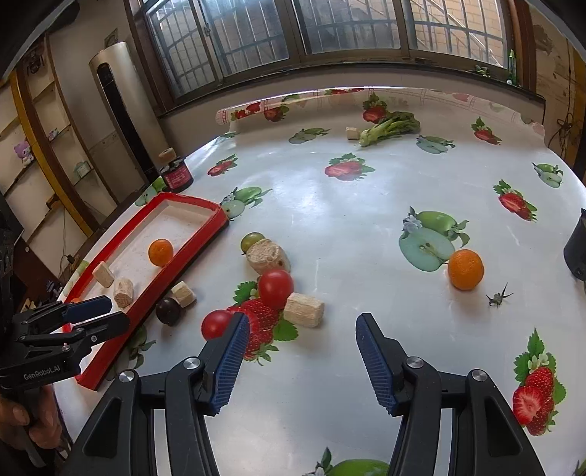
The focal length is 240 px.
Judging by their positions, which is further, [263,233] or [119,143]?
[119,143]

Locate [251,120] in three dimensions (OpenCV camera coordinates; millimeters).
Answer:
(-118, -333, 597)

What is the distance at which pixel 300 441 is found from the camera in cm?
11.5

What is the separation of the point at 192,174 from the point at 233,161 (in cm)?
10.6

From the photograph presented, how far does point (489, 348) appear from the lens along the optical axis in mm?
120

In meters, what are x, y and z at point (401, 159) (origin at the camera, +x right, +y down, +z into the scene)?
(0.170, -0.128, 0.332)

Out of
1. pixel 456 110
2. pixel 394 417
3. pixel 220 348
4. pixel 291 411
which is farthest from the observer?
pixel 456 110

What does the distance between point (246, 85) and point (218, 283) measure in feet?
4.914

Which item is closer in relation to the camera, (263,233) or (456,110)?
(263,233)

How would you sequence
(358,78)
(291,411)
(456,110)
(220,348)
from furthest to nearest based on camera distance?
(358,78) > (456,110) > (291,411) > (220,348)

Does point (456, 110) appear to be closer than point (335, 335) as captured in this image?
No

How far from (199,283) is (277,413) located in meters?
0.163

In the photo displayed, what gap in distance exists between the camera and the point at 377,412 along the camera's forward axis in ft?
0.392

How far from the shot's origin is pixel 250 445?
0.118 m

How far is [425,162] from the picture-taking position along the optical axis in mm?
316

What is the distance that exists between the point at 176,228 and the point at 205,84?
190.5cm

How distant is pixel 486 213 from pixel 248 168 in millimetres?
394

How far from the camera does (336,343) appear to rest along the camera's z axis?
165mm

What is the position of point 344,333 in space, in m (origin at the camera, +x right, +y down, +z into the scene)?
(0.040, 0.074, 0.170)

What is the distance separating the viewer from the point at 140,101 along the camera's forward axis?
138.6 centimetres

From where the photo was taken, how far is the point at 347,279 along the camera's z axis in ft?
0.671

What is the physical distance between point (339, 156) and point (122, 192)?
2.185 meters

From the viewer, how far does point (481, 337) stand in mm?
130
